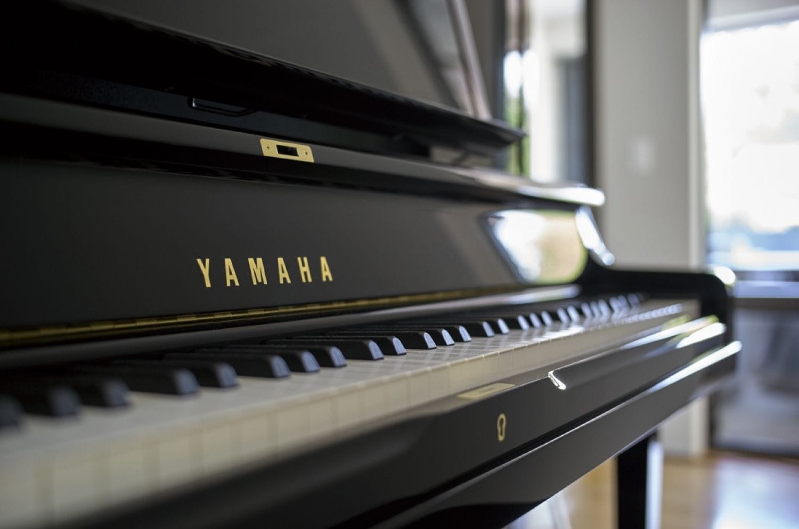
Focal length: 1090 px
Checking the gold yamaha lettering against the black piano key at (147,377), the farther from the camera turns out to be the gold yamaha lettering.
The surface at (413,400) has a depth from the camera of seventy centimetres.
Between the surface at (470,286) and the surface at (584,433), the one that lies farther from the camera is the surface at (470,286).
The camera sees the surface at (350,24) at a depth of one hundred ten centimetres.
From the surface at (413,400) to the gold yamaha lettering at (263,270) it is twenty centimetres.
